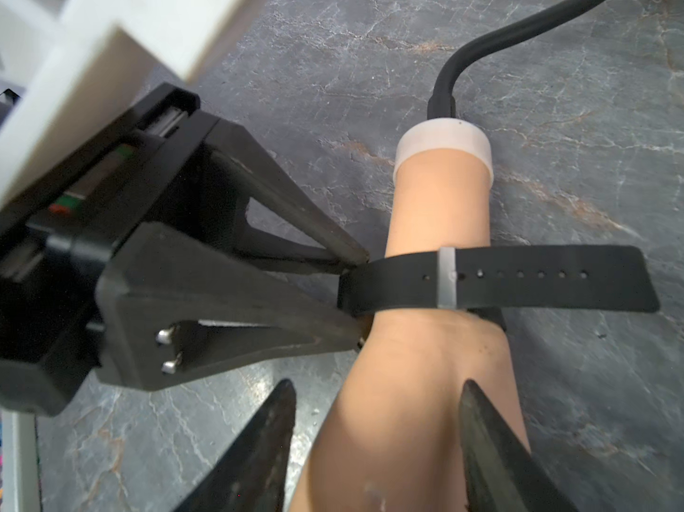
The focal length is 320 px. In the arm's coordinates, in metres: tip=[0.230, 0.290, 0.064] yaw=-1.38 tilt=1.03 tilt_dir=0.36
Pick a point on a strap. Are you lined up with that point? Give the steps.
Strap: pixel (587, 277)
Going straight down, the gripper lands at: (376, 402)
Gap right in the picture ≈ 0.067 m
Gap up in the picture ≈ 0.032 m
Picture right, in the arm's axes = (cos(yaw), sin(yaw)) = (cos(-1.38), sin(-1.38)) = (0.190, -0.982)
Picture up, in the arm's axes = (-sin(yaw), cos(yaw)) = (0.982, 0.190)
Move = gap right · picture right + gap up · picture up = 0.067 · (0.190, -0.982) + 0.032 · (0.982, 0.190) = (0.044, -0.060) m
Target = tip + move = (0.230, 0.290) + (0.044, -0.060) = (0.274, 0.230) m
Distance to move = √(0.044² + (-0.060)²) = 0.074 m
Lined up (within 0.02 m)? 0.074 ≥ 0.02, so no
